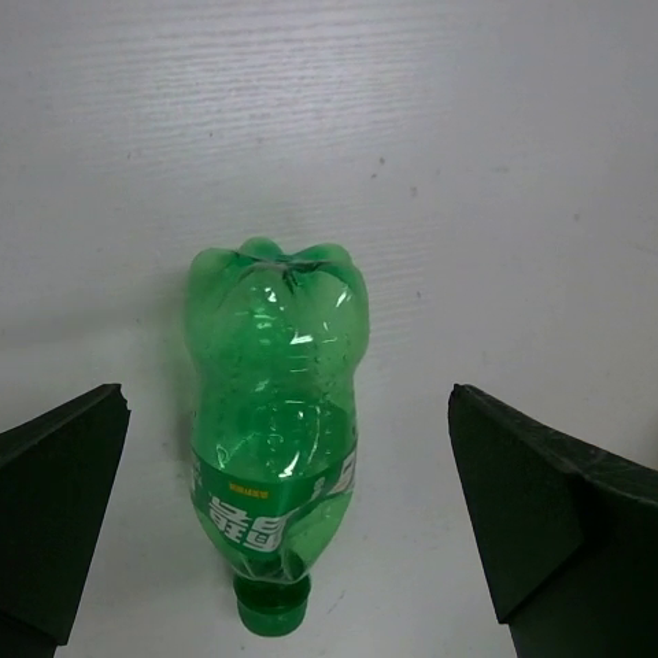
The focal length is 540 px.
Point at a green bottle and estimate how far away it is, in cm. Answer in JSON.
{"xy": [277, 321], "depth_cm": 16.4}
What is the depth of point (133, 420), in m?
0.21
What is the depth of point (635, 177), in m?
0.25
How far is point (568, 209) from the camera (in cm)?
24.3
